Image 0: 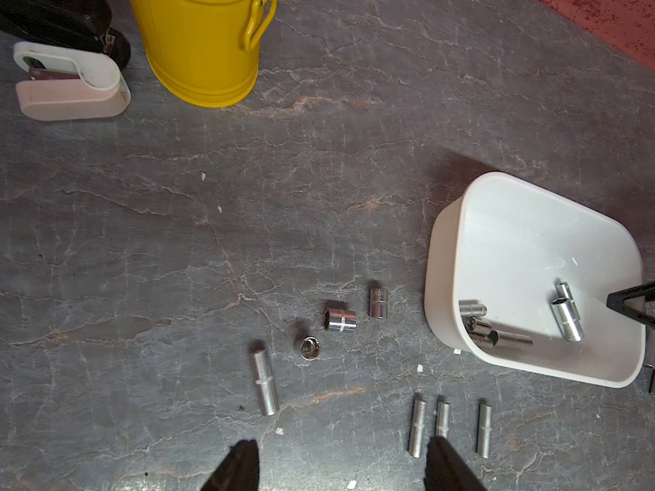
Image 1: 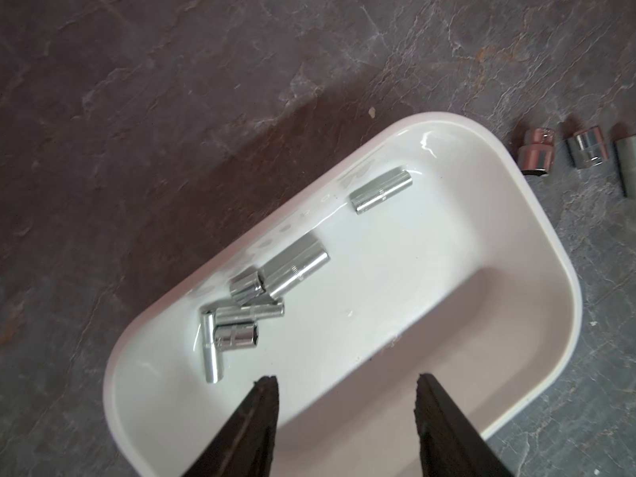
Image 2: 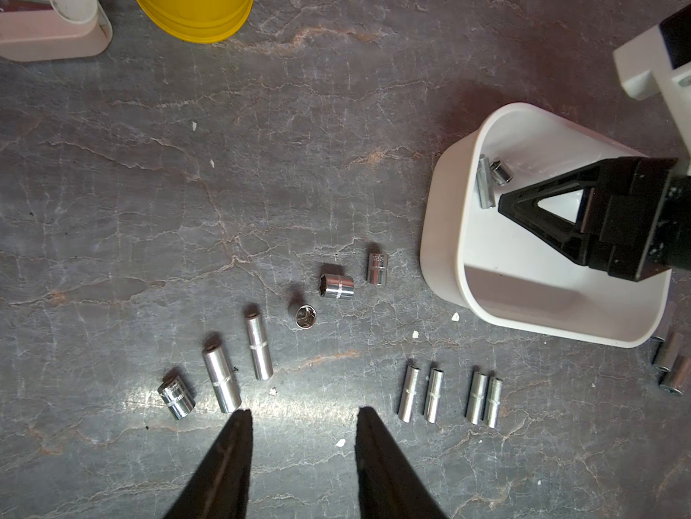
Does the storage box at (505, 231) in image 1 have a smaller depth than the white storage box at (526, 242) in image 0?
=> Yes
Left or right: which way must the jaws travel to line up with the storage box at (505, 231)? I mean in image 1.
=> Right
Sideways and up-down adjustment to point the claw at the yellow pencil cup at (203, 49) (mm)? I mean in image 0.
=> Left by 96 mm and up by 122 mm
